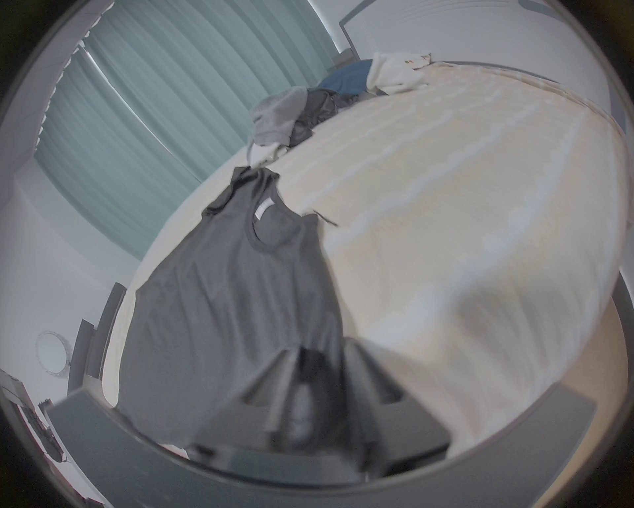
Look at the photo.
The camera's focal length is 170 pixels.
Input: What distance separates the spot at pixel <216, 155> from the camera, in m? Number only.
Output: 1.287
Input: What distance separates the spot at pixel <443, 199> from the camera, in m? Number only.
Output: 0.106
Input: What distance separates the spot at pixel <443, 336> from the camera, in m? Number only.
Output: 0.067
